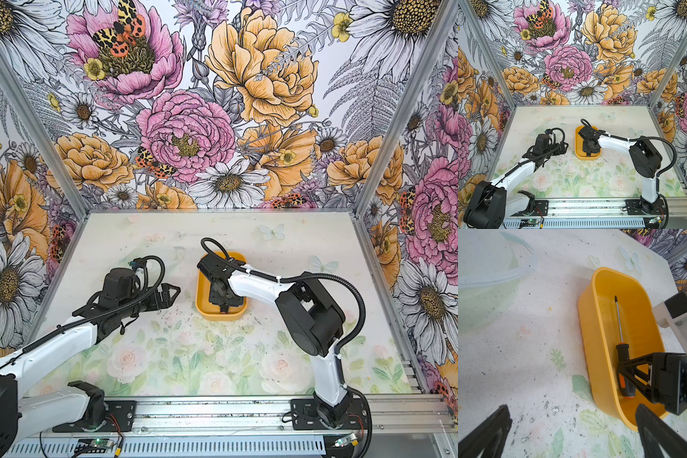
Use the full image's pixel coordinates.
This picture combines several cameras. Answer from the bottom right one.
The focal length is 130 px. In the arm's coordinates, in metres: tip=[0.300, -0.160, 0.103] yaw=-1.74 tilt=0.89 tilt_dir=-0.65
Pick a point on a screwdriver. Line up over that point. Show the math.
Screwdriver: pixel (622, 352)
Going straight down, the gripper lands at: (539, 398)
Gap right in the image: about 0.161 m
Gap up in the image: about 0.076 m
Image right, in the arm's axes = (cos(yaw), sin(yaw)) = (cos(-1.74), sin(-1.74)) = (-0.168, -0.986)
Image up, in the arm's axes = (-sin(yaw), cos(yaw)) = (0.986, -0.168)
Move = gap right * image right + gap up * image up = 0.161 * (-0.168, -0.986) + 0.076 * (0.986, -0.168) = (0.048, -0.172) m
Goal = tip + move = (0.300, -0.160) + (0.048, -0.172) = (0.348, -0.332) m
Length of the move = sqrt(0.048^2 + (-0.172)^2) = 0.179 m
Lined up to begin with (within 0.02 m)? 0.179 >= 0.02, so no
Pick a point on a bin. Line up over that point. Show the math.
Bin: pixel (595, 348)
Going straight down, the gripper lands at: (539, 398)
Gap right in the image: about 0.071 m
Gap up in the image: about 0.068 m
Image right, in the arm's axes = (cos(yaw), sin(yaw)) = (cos(-1.74), sin(-1.74)) = (-0.168, -0.986)
Image up, in the arm's axes = (-sin(yaw), cos(yaw)) = (0.986, -0.168)
Move = gap right * image right + gap up * image up = 0.071 * (-0.168, -0.986) + 0.068 * (0.986, -0.168) = (0.055, -0.081) m
Goal = tip + move = (0.300, -0.160) + (0.055, -0.081) = (0.355, -0.241) m
Length of the move = sqrt(0.055^2 + (-0.081)^2) = 0.098 m
Lined up to begin with (within 0.02 m)? 0.098 >= 0.02, so no
